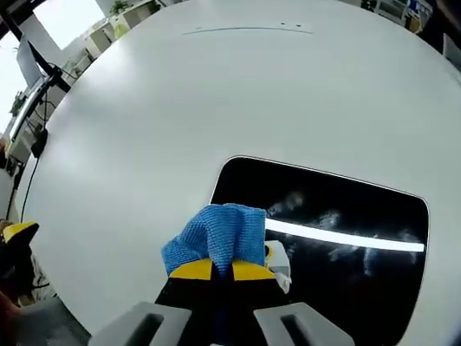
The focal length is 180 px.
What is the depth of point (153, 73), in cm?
28.2
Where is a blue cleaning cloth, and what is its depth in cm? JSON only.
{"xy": [224, 233], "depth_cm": 10.6}
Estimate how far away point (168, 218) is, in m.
0.162
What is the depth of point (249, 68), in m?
0.221
